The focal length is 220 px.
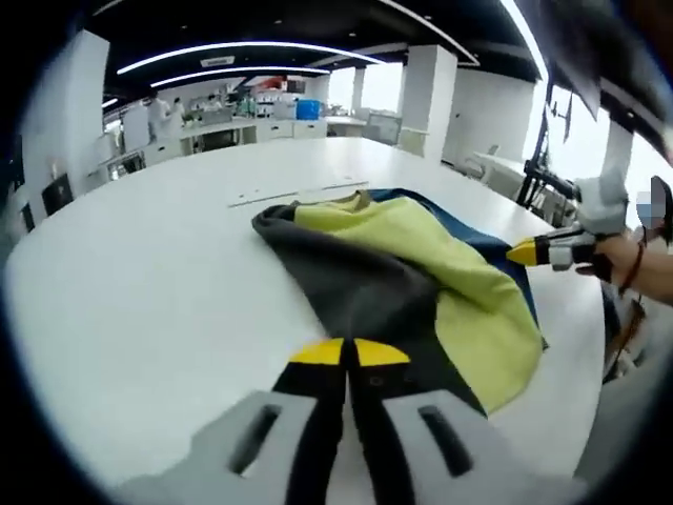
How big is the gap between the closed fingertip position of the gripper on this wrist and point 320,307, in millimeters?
59

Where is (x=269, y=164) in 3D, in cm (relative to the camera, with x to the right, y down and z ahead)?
(-20.6, -22.2, 54.9)

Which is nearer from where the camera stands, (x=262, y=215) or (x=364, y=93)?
(x=262, y=215)

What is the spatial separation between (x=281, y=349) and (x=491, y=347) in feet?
0.600

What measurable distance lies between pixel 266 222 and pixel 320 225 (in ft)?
0.214

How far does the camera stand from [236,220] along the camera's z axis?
304mm

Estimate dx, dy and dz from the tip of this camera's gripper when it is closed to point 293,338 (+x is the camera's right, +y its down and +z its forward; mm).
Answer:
(-40, 24, 42)

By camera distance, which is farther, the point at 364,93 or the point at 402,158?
the point at 364,93

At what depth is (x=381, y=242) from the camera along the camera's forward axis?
8.38 inches

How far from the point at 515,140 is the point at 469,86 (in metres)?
1.602

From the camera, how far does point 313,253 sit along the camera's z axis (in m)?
0.219

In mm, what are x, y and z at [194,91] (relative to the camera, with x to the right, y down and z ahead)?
(-4255, -4360, 3928)

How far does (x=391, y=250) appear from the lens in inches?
8.13

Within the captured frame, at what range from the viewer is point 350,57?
4.691 meters

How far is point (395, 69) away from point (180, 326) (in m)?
6.338

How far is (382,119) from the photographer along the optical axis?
2.442 m

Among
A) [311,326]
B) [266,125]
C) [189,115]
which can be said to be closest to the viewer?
[311,326]

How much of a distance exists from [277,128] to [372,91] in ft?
14.939

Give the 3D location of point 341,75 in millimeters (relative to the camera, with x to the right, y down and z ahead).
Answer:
(-151, -5550, 5620)

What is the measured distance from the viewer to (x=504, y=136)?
10.729 feet

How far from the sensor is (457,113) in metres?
3.909

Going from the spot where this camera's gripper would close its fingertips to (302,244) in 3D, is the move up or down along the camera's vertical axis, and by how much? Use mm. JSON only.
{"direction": "up", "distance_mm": 53}

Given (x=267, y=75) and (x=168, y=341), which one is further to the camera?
(x=267, y=75)

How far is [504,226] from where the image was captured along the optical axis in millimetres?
390

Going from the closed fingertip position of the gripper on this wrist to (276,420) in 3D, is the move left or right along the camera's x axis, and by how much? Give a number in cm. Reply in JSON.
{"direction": "left", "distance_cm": 1.9}

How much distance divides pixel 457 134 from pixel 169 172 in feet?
17.379

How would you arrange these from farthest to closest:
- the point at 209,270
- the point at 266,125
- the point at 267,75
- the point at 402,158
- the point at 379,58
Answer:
1. the point at 267,75
2. the point at 379,58
3. the point at 266,125
4. the point at 402,158
5. the point at 209,270
